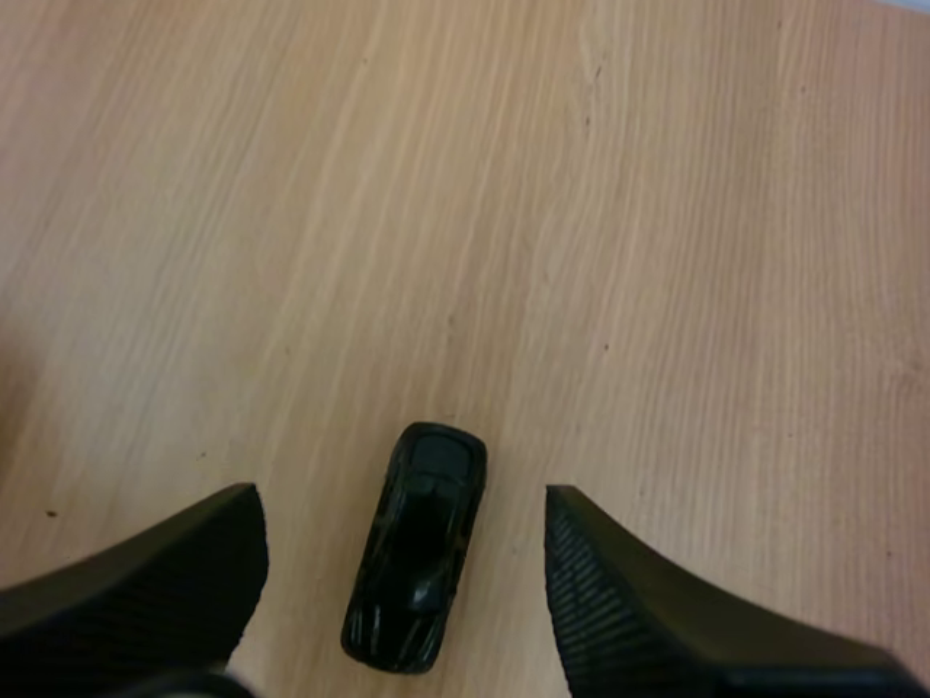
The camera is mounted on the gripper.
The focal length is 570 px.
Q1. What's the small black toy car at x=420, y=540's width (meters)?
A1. 0.027m.

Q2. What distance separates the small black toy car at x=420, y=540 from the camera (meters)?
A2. 0.150m.

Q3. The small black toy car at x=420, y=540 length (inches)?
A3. 2.6in.

